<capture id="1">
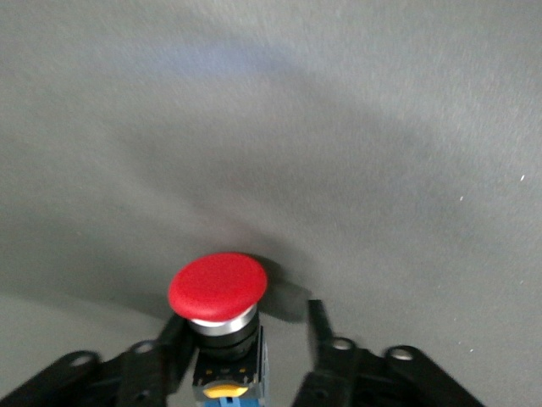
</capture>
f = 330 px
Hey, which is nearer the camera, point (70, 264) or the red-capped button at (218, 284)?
the red-capped button at (218, 284)
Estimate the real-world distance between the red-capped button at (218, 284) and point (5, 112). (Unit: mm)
about 101 mm
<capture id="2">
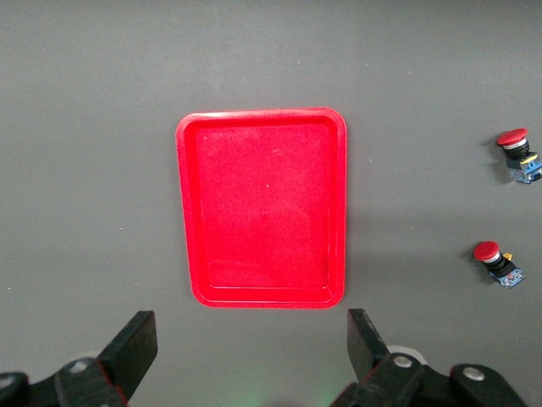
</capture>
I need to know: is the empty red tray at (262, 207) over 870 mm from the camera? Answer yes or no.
no
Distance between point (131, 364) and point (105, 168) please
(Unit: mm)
about 515 mm
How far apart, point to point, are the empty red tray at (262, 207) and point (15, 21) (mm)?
about 493 mm
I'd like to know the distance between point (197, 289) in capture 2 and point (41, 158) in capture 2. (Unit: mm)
about 358 mm
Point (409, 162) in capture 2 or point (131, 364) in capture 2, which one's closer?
point (131, 364) in capture 2
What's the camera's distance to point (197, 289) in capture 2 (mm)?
about 579 mm
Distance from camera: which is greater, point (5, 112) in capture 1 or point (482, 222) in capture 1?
point (482, 222) in capture 1
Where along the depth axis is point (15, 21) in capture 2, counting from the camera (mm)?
about 520 mm
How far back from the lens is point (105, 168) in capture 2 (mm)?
about 564 mm
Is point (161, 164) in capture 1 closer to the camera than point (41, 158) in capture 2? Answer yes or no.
yes
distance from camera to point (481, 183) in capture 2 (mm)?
about 518 mm
